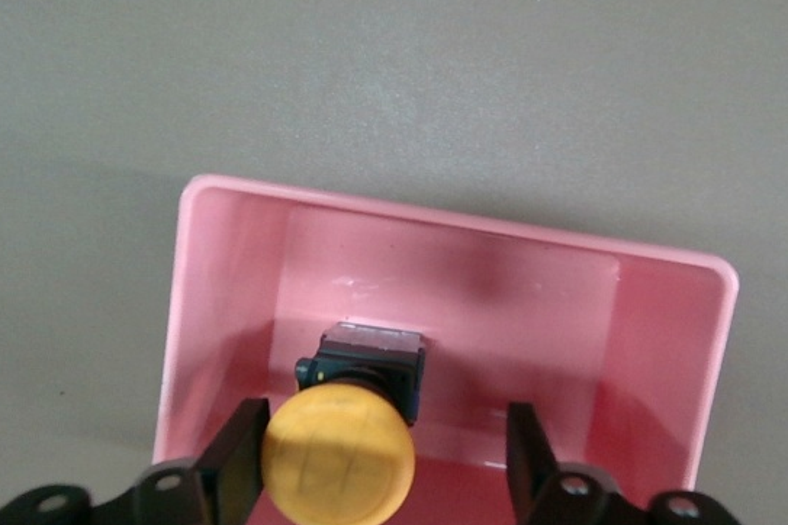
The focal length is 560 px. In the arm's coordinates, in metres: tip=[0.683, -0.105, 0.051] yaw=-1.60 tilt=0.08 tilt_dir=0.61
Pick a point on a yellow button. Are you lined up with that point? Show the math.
Yellow button: pixel (338, 459)
Where the gripper would land: (391, 428)
Offset right in the image ≈ -0.010 m
Offset up in the image ≈ 0.004 m
Image right, in the arm's axes = (cos(yaw), sin(yaw)) = (cos(-1.60), sin(-1.60)) = (-0.029, -1.000)
Image up, in the arm's axes = (-sin(yaw), cos(yaw)) = (1.000, -0.029)
Move = offset right * image right + offset up * image up = -0.010 * (-0.029, -1.000) + 0.004 * (1.000, -0.029) = (0.004, 0.010) m
New position = tip + move = (0.683, -0.105) + (0.004, 0.010) = (0.687, -0.095) m
Distance to move = sqrt(0.004^2 + 0.010^2) = 0.011 m
Lined up (within 0.02 m)? 0.011 < 0.02, so yes
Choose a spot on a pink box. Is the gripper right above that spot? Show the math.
Pink box: pixel (658, 340)
Where the gripper would land: (391, 428)
Offset right in the image ≈ 0.083 m
Offset up in the image ≈ 0.021 m
Image right, in the arm's axes = (cos(yaw), sin(yaw)) = (cos(-1.60), sin(-1.60)) = (-0.029, -1.000)
Image up, in the arm's axes = (-sin(yaw), cos(yaw)) = (1.000, -0.029)
Move = offset right * image right + offset up * image up = 0.083 * (-0.029, -1.000) + 0.021 * (1.000, -0.029) = (0.019, -0.084) m
New position = tip + move = (0.683, -0.105) + (0.019, -0.084) = (0.702, -0.189) m
Distance to move = sqrt(0.019^2 + (-0.084)^2) = 0.086 m
Lined up (within 0.02 m)? 0.086 >= 0.02, so no
